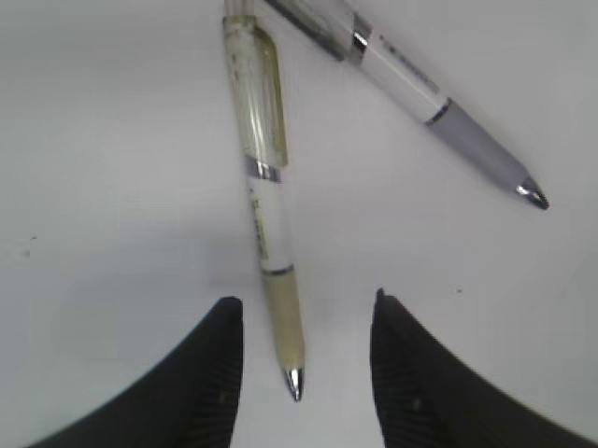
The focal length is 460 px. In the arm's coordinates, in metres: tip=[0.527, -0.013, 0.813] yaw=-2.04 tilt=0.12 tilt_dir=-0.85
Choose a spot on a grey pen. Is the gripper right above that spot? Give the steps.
Grey pen: pixel (420, 93)
Spot straight below the gripper: (299, 259)
Gap right in the picture ≈ 0.039 m
Gap up in the picture ≈ 0.060 m
Picture right, in the arm's axes = (cos(yaw), sin(yaw)) = (cos(-2.04), sin(-2.04)) = (-0.452, -0.892)
Picture up, in the arm's axes = (-sin(yaw), cos(yaw)) = (0.892, -0.452)
Move = gap right * picture right + gap up * picture up = 0.039 * (-0.452, -0.892) + 0.060 * (0.892, -0.452) = (0.036, -0.062) m
New position = tip + move = (0.527, -0.013) + (0.036, -0.062) = (0.563, -0.075) m
Length of the move = sqrt(0.036^2 + (-0.062)^2) = 0.072 m
Lined up (within 0.02 m)? 0.072 >= 0.02, so no
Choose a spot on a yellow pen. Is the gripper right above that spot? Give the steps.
Yellow pen: pixel (266, 210)
Spot straight below the gripper: (299, 259)
Gap right in the picture ≈ -0.012 m
Gap up in the picture ≈ 0.022 m
Picture right, in the arm's axes = (cos(yaw), sin(yaw)) = (cos(-2.04), sin(-2.04)) = (-0.452, -0.892)
Picture up, in the arm's axes = (-sin(yaw), cos(yaw)) = (0.892, -0.452)
Move = gap right * picture right + gap up * picture up = -0.012 * (-0.452, -0.892) + 0.022 * (0.892, -0.452) = (0.025, 0.001) m
New position = tip + move = (0.527, -0.013) + (0.025, 0.001) = (0.552, -0.012) m
Length of the move = sqrt(0.025^2 + 0.001^2) = 0.025 m
Lined up (within 0.02 m)? 0.025 >= 0.02, so no
